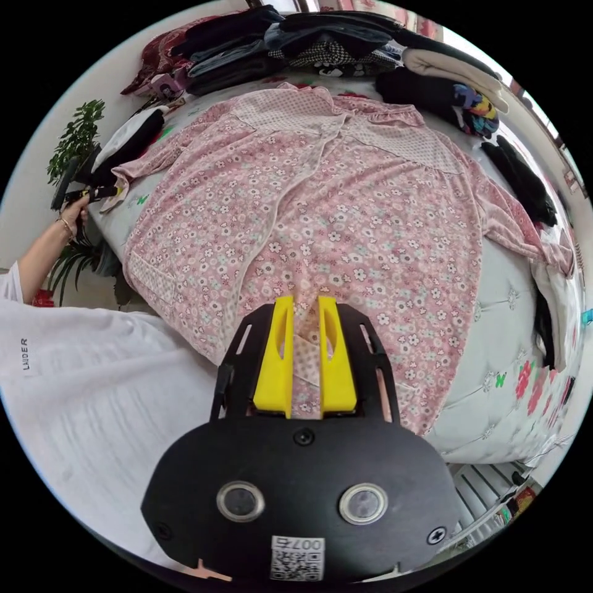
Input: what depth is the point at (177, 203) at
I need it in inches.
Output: 8.2 inches
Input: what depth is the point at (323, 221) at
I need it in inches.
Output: 7.0 inches
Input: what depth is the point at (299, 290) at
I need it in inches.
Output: 6.7 inches
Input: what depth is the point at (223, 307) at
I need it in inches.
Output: 7.2 inches
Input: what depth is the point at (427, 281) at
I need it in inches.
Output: 6.2 inches
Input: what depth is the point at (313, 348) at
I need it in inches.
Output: 6.6 inches
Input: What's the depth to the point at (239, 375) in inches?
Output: 2.7 inches
